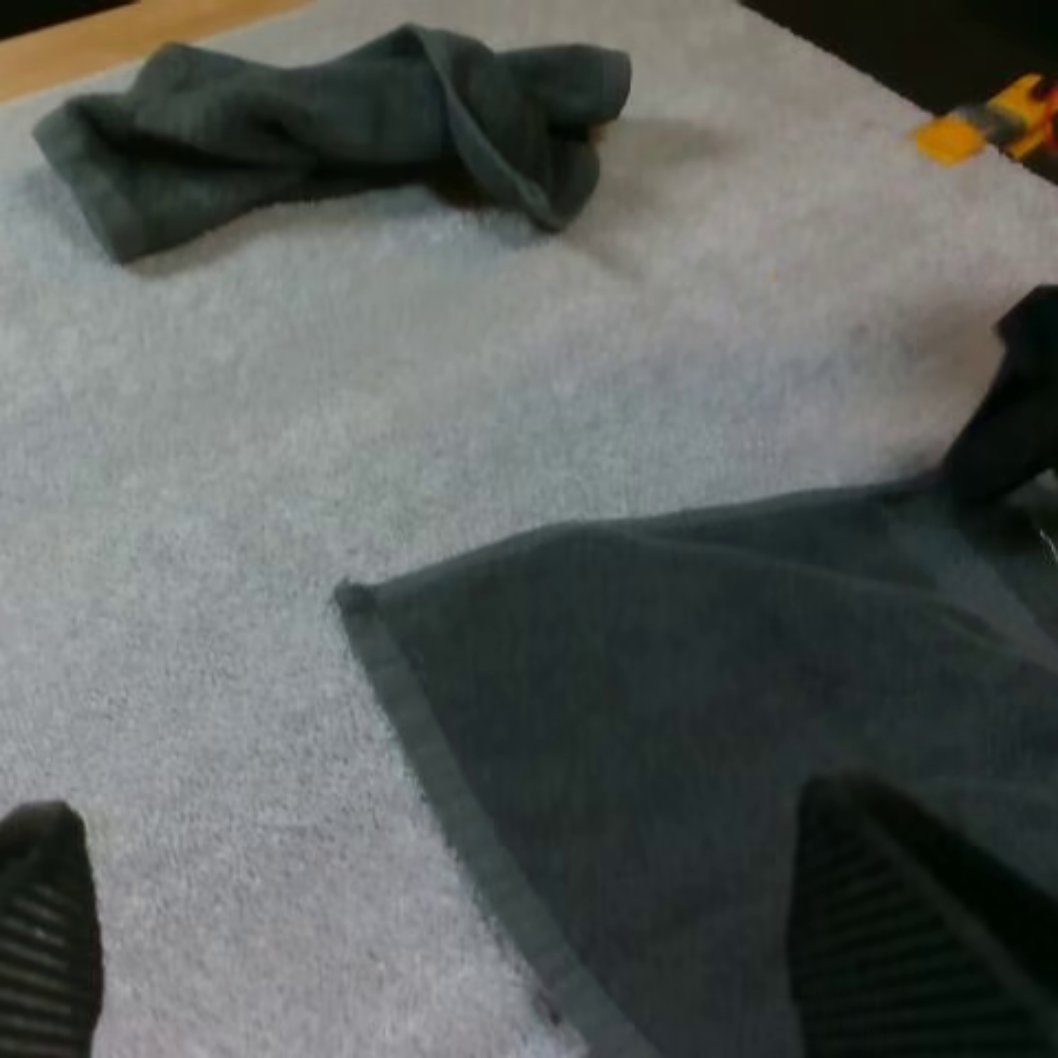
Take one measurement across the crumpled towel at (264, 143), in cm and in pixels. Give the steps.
True span ~ 26.4 cm
Endpoints: (46, 159), (616, 118)
Apparent span = sqrt((616 - 46)**2 + (159 - 118)**2) = 571 px
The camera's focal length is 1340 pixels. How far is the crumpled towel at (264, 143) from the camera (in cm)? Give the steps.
Depth = focal length * true span / apparent span = 1340 * 26.4 / 571 = 62.0 cm
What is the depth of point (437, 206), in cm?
61.0
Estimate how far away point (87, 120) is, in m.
0.555
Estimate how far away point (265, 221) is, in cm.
59.3
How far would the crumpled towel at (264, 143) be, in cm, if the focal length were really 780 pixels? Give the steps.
Depth = focal length * true span / apparent span = 780 * 26.4 / 571 = 36.1 cm
